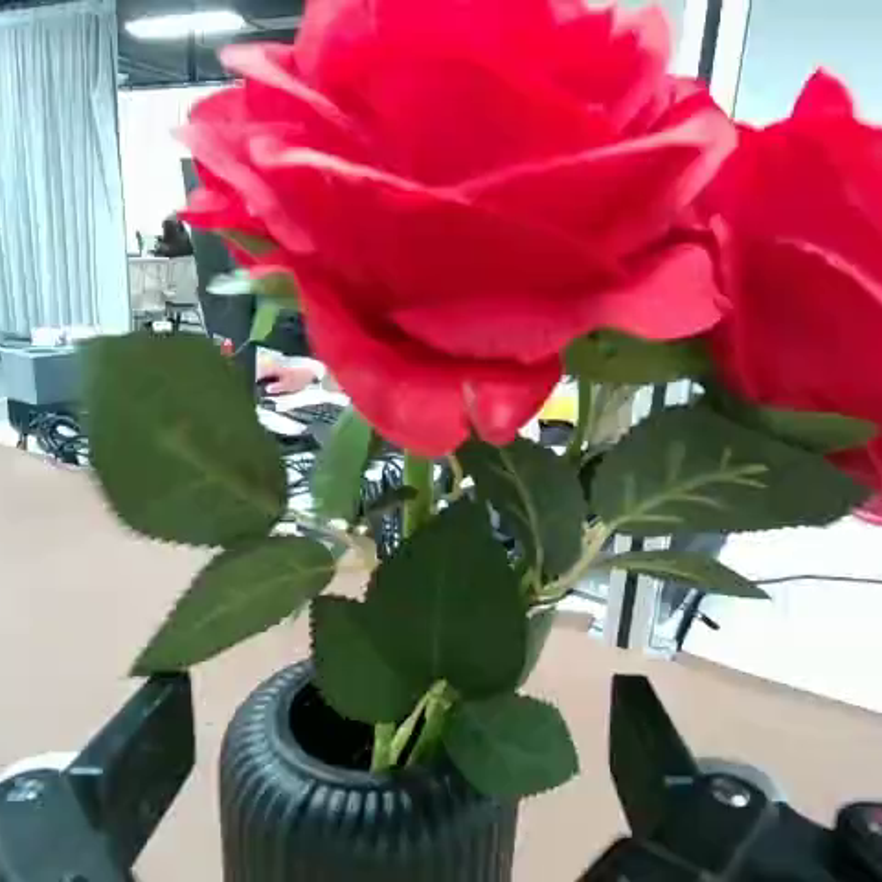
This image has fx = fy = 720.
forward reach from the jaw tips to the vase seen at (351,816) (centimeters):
1.6
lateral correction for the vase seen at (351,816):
left
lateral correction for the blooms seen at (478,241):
right
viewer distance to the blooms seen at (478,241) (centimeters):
10.9
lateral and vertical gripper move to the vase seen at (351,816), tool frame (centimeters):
1.5 left; 4.3 down
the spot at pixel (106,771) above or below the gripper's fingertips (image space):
below
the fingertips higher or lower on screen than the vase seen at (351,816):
higher
